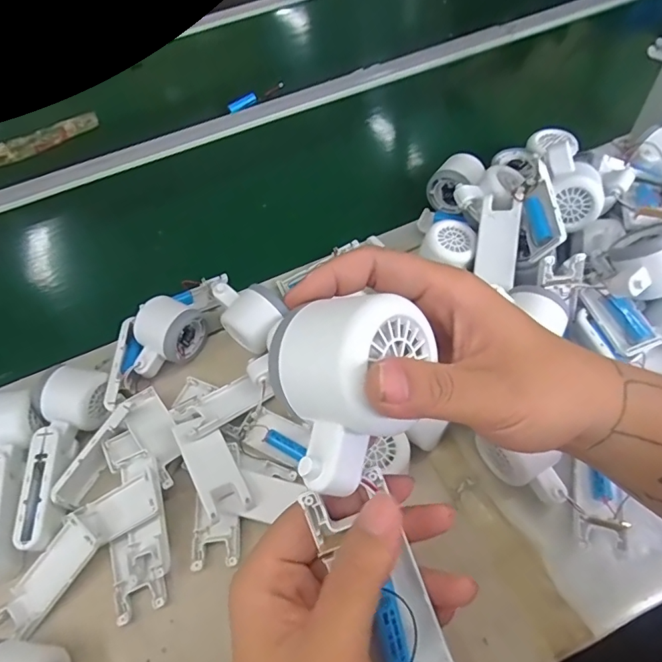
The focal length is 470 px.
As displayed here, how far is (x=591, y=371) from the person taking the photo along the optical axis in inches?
8.13

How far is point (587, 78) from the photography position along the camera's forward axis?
1.140 metres

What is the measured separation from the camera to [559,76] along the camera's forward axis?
1176mm

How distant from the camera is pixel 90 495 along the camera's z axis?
440mm

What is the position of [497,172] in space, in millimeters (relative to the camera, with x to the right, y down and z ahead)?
(177, -168, 499)

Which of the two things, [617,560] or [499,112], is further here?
[499,112]

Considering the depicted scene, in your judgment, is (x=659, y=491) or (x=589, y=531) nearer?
(x=659, y=491)

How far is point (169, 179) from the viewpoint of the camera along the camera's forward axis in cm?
82.2

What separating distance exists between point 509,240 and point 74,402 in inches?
17.54

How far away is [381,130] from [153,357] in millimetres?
480

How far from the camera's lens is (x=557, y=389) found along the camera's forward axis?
187mm

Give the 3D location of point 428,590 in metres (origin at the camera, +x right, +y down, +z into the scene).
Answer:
(0.045, 0.120, 0.212)

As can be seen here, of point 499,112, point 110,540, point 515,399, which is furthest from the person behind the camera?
point 499,112

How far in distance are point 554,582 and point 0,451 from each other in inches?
19.35

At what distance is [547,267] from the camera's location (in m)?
0.420

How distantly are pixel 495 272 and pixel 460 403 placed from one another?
1.042 ft

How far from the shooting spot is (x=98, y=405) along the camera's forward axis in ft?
1.487

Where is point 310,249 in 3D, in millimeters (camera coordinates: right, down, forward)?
(-33, -134, 778)

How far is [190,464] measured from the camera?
407 mm

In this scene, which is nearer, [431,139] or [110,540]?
[110,540]

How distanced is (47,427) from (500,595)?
421 mm

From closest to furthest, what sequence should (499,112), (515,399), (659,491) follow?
1. (515,399)
2. (659,491)
3. (499,112)

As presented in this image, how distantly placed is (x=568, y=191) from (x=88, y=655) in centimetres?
58.1
